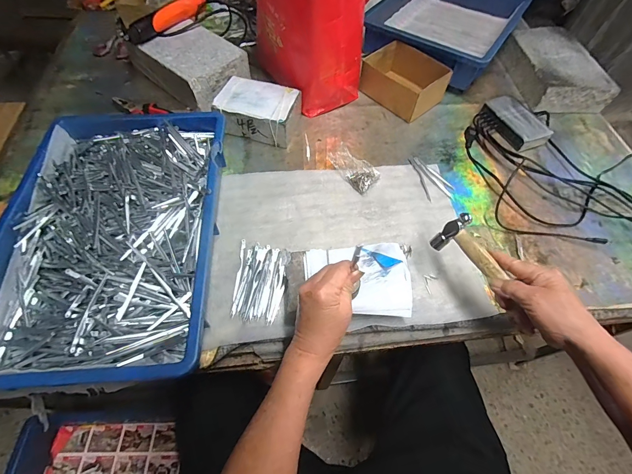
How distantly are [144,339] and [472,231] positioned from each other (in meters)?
0.508

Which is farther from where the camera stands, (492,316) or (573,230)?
(573,230)

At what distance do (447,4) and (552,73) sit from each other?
39.7 centimetres

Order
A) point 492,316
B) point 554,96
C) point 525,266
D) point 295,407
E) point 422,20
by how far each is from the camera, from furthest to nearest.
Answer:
point 422,20, point 554,96, point 492,316, point 525,266, point 295,407

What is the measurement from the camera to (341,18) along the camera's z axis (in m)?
0.516

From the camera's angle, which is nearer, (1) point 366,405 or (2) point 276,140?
(2) point 276,140

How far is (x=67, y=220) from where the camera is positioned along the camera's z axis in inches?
17.36

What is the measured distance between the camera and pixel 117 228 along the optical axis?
452mm

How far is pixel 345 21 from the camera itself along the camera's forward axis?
1.717ft

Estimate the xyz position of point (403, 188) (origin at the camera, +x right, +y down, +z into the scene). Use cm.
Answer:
(15.5, -8.5, 56.7)

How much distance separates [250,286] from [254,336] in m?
0.071

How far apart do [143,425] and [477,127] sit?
2.810 feet

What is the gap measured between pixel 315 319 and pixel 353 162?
0.328 metres

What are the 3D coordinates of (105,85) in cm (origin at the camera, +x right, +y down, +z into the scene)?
(-44.4, -32.0, 67.5)

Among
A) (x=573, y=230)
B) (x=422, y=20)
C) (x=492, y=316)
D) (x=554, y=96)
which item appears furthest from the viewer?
(x=422, y=20)

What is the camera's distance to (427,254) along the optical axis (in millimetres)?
505

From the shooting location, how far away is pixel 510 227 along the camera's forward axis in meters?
0.531

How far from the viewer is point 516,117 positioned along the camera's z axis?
0.621 m

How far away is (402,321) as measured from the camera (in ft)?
1.435

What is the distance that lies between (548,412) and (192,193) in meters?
1.023

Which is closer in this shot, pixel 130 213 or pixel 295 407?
pixel 295 407

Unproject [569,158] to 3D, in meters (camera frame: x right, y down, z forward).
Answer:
(0.479, -0.148, 0.604)

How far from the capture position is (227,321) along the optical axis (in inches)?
17.19
